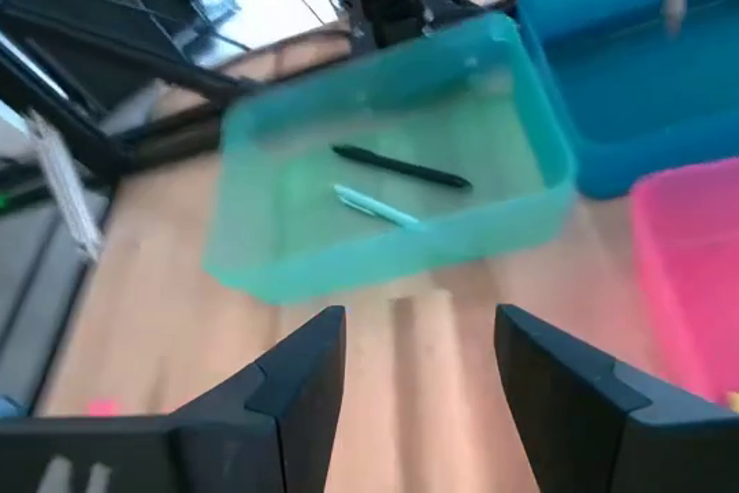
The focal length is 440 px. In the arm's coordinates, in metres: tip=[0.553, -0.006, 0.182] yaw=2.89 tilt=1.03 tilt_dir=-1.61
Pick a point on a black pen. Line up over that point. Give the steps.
Black pen: at (352, 152)
Spot straight below the gripper: (508, 463)
Gap right in the picture ≈ -0.098 m
Gap up in the picture ≈ 0.264 m
Picture right, in the arm's axes = (cos(yaw), sin(yaw)) = (cos(2.89), sin(2.89)) = (-0.969, 0.249)
Picture up, in the arm's axes = (-sin(yaw), cos(yaw)) = (-0.249, -0.969)
Move = gap right × picture right + gap up × picture up = -0.098 × (-0.969, 0.249) + 0.264 × (-0.249, -0.969) = (0.029, -0.280) m
Goal = tip + move = (0.553, -0.006) + (0.029, -0.280) = (0.582, -0.286) m
Distance to move = √(0.029² + (-0.280)²) = 0.281 m
Lined up before moving (within 0.02 m)? 0.281 ≥ 0.02, so no
